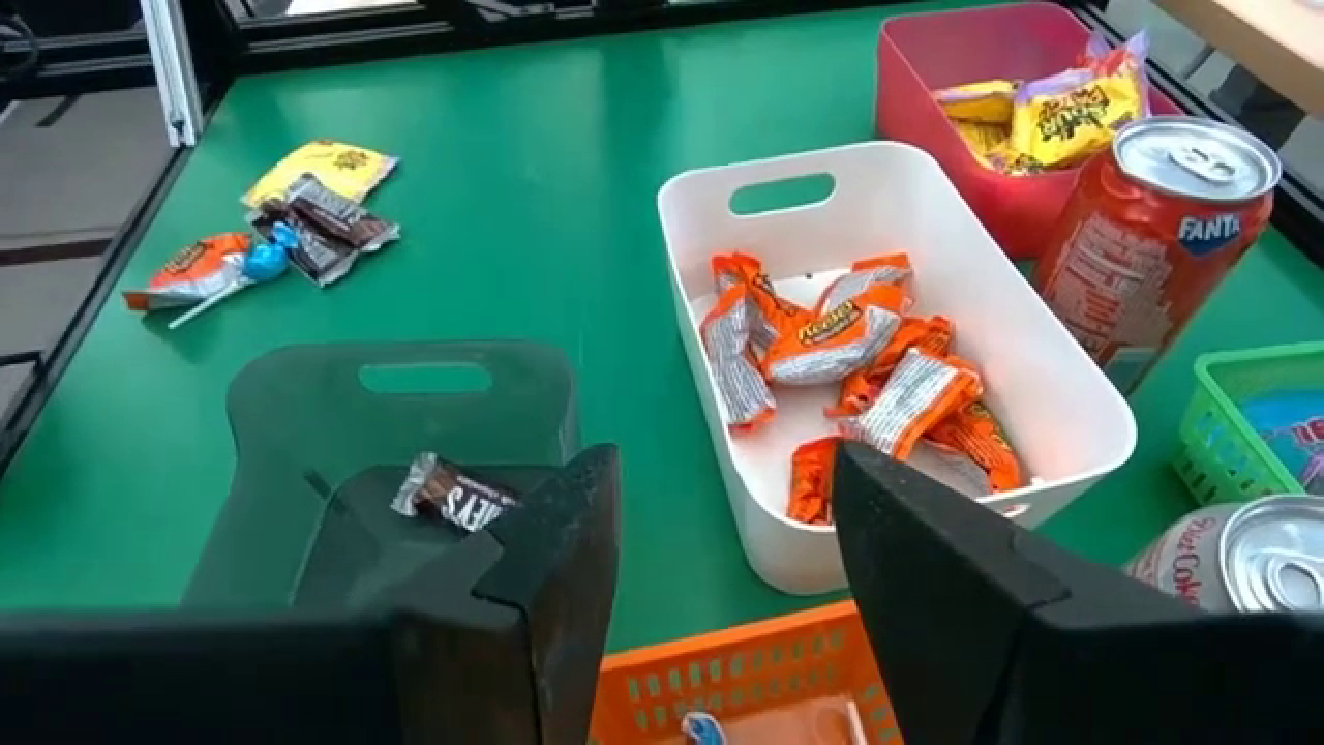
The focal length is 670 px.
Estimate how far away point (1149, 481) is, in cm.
30.0
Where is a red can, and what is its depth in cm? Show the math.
Location: (1169, 205)
Opposite edges: (1080, 174), (1214, 284)
Size in pixels = sqrt((1214 - 1080)**2 + (284 - 174)**2) = 173 px
Actual size ~ 6.4 cm
Depth = focal length * actual size / size in pixels = 670 * 6.4 / 173 = 24.8 cm
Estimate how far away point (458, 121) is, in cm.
52.9
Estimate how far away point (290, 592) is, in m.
0.284
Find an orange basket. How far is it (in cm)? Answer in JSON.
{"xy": [770, 673], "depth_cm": 22.8}
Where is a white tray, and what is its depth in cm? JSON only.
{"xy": [894, 210], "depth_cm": 35.1}
